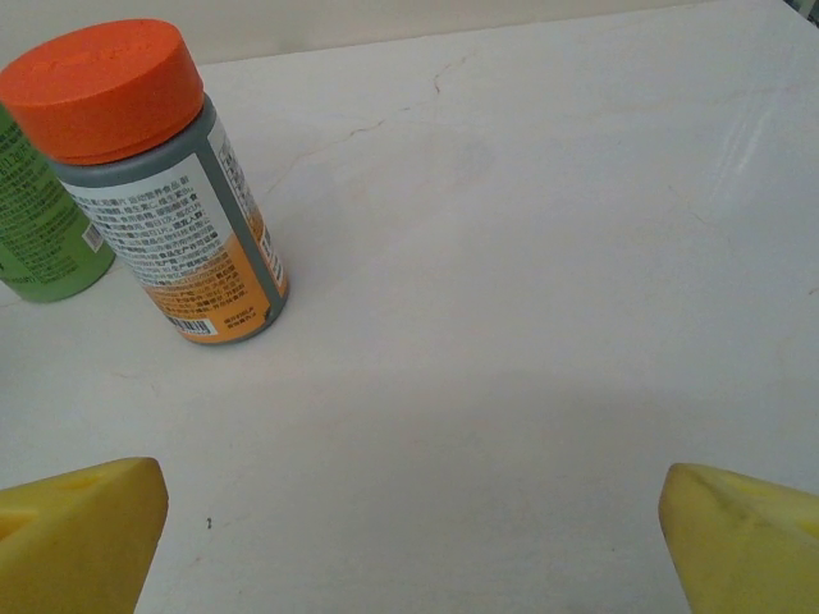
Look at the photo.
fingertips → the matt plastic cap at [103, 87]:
12.5 cm
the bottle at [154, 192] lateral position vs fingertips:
7.8 cm left
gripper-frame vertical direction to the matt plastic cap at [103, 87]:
up
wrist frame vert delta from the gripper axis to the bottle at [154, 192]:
3.6 cm up
